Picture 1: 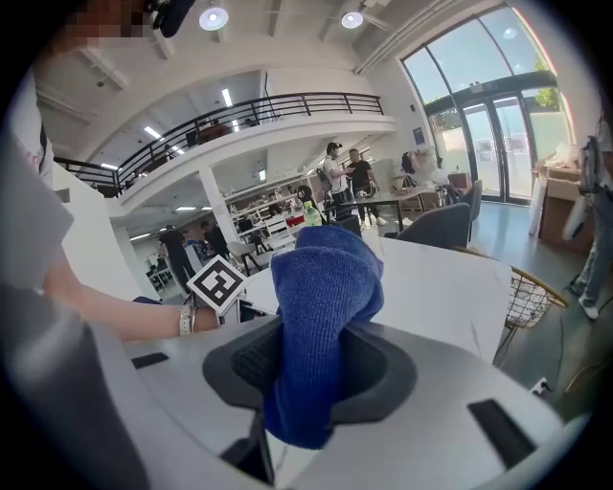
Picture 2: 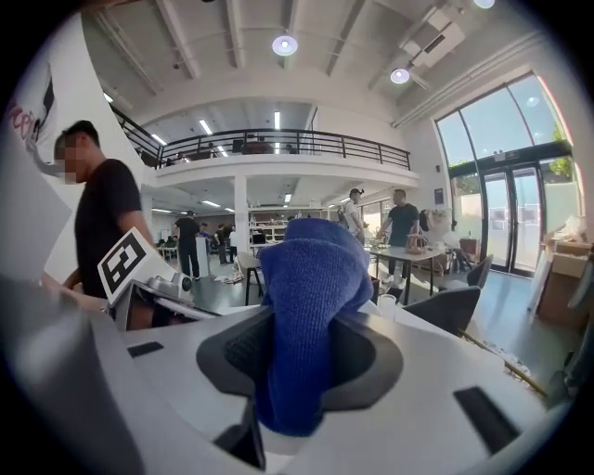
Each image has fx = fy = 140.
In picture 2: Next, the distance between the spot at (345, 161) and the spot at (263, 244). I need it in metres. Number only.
2.93
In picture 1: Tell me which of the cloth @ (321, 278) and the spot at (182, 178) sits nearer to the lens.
cloth @ (321, 278)
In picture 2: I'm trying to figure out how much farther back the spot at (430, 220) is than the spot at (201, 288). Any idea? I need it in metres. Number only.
0.49
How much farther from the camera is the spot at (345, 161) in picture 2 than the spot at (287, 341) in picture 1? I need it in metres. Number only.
3.13
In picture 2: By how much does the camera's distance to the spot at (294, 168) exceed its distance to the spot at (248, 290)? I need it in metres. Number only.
1.42
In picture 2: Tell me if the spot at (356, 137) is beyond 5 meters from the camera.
No.
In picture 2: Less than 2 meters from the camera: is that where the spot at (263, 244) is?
No.
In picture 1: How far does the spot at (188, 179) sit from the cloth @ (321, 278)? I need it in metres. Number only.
4.56
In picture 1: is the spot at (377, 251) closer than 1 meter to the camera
Yes.
